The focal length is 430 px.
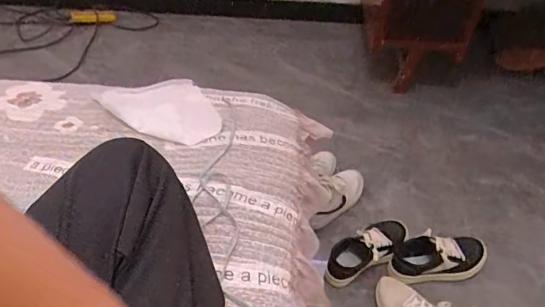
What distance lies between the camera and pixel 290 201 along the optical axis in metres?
0.68

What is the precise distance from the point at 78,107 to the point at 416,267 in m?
0.82

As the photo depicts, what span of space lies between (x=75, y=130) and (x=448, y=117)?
1234mm

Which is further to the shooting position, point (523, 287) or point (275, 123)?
point (523, 287)

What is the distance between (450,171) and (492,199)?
14.6 cm

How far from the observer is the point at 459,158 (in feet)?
4.55

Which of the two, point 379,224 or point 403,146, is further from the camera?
point 403,146

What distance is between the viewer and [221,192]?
2.089ft

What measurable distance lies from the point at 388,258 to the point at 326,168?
30.6cm

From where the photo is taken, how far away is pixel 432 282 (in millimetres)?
1044

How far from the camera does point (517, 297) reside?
3.335ft

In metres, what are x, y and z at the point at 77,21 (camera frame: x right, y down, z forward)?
(-0.779, -0.528, 1.733)

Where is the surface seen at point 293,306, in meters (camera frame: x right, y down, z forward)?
(0.027, 0.203, 0.575)

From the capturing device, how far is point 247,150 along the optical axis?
71.0 centimetres

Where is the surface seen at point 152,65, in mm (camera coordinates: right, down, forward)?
(-509, -374, 1838)

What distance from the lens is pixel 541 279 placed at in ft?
3.46

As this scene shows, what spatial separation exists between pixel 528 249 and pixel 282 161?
79.7cm

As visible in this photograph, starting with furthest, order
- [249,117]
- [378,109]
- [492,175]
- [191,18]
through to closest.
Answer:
[191,18]
[378,109]
[492,175]
[249,117]

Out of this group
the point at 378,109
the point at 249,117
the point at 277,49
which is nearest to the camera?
the point at 249,117

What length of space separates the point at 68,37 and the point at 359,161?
4.087ft

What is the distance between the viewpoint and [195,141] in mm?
711

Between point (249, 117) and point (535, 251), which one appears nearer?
point (249, 117)

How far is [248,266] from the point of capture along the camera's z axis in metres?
0.57
